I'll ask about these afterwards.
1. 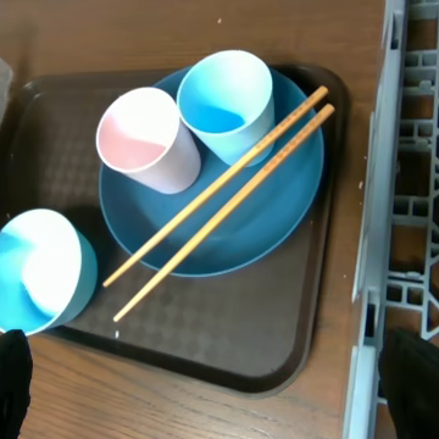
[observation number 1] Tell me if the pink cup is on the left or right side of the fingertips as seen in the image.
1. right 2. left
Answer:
2
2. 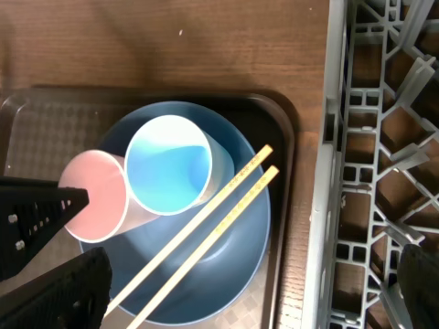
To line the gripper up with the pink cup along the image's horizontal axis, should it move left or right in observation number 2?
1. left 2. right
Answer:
1
